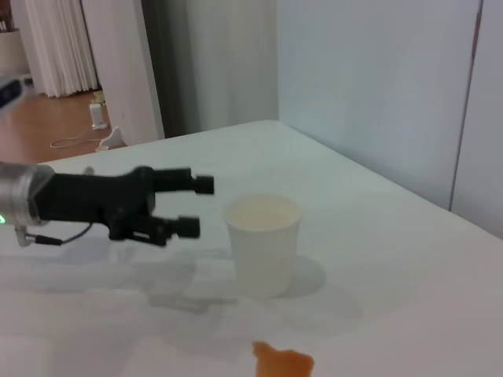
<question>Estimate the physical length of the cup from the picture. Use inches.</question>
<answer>3.9 in</answer>
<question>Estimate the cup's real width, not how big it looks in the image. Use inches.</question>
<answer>2.4 in</answer>
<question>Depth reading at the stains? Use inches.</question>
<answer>14.9 in</answer>
